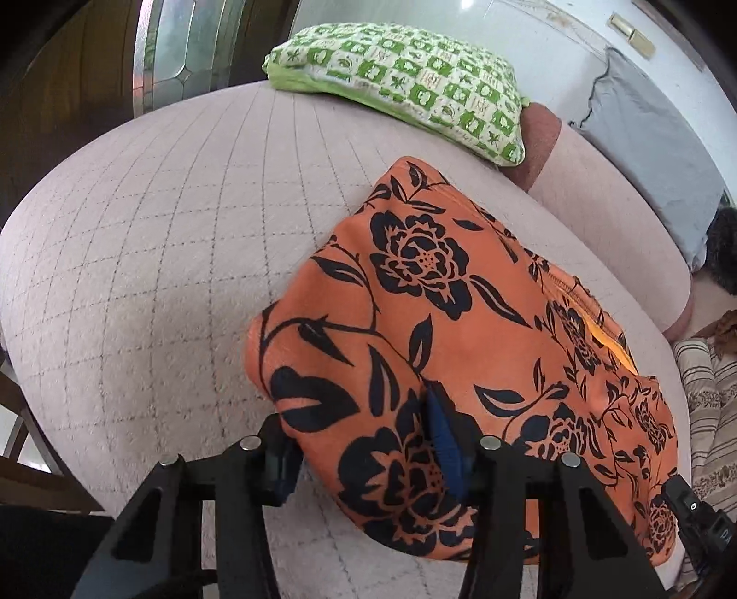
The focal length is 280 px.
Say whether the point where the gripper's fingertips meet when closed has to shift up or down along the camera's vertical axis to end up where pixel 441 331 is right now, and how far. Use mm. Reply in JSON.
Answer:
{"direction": "up", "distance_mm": 27}

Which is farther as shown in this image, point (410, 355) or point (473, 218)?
point (473, 218)

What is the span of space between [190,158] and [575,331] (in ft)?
1.284

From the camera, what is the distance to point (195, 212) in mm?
163

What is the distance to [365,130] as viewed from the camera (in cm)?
35.3

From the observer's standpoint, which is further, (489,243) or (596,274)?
(596,274)

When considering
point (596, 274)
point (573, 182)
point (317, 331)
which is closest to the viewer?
point (317, 331)

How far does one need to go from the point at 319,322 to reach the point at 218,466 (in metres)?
0.057

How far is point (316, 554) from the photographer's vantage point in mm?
88

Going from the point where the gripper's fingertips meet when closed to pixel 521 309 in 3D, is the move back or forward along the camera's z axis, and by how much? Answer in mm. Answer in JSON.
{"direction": "forward", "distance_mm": 29}

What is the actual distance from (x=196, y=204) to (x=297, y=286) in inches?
5.51

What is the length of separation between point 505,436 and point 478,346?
0.163ft

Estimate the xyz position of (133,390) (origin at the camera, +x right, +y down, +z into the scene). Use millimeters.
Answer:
(-110, 35, 96)

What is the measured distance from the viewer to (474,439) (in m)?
0.078

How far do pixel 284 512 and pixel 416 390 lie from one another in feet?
0.252

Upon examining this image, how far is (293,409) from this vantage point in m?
0.081

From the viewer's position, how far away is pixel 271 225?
0.179 meters

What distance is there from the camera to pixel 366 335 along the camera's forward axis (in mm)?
102

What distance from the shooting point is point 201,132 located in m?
0.235

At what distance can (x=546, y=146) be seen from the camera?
0.441 m

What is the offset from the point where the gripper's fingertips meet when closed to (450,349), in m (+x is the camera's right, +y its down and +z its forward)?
(0.041, -0.019, 0.005)

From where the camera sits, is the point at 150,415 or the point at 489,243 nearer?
the point at 150,415

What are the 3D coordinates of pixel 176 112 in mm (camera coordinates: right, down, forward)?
(-284, -305, 263)

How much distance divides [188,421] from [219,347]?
0.039 meters

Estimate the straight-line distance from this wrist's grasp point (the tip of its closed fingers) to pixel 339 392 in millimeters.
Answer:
47

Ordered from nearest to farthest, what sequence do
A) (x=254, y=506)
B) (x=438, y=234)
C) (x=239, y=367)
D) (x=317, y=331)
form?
(x=254, y=506) < (x=317, y=331) < (x=239, y=367) < (x=438, y=234)

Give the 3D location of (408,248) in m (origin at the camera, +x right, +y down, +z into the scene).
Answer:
(0.024, -0.040, 0.163)
